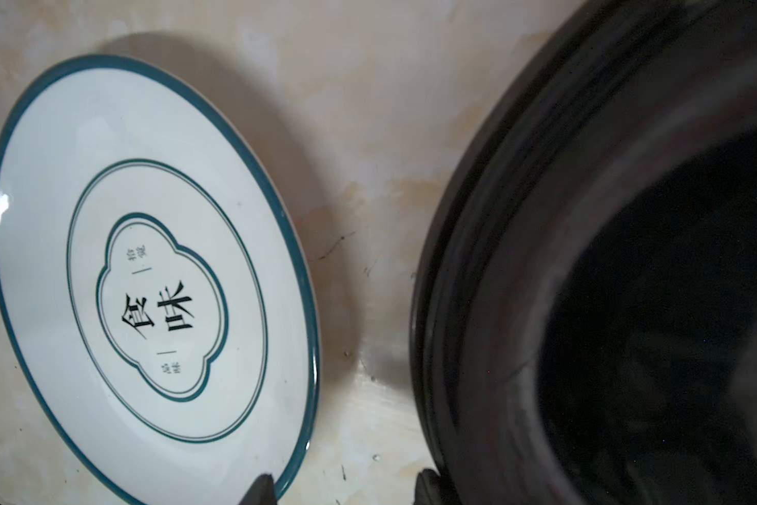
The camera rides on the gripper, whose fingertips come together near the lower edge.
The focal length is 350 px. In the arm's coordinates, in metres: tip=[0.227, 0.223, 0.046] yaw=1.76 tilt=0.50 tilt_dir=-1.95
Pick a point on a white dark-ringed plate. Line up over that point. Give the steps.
White dark-ringed plate: pixel (155, 294)
Going straight down, the gripper lands at: (385, 423)
Offset right in the image ≈ -0.100 m
Offset up in the image ≈ 0.040 m
Image right, in the arm's axes = (cos(yaw), sin(yaw)) = (cos(1.76), sin(1.76)) = (-0.188, 0.982)
Image up, in the arm's axes = (-sin(yaw), cos(yaw)) = (-0.982, -0.188)
Move = offset right × image right + offset up × image up = -0.100 × (-0.188, 0.982) + 0.040 × (-0.982, -0.188) = (-0.020, -0.106) m
New position = tip + move = (0.227, 0.223) + (-0.020, -0.106) = (0.207, 0.117) m
Distance to move = √((-0.020)² + (-0.106)²) = 0.108 m
Already lined up (within 0.02 m)? 0.108 ≥ 0.02, so no
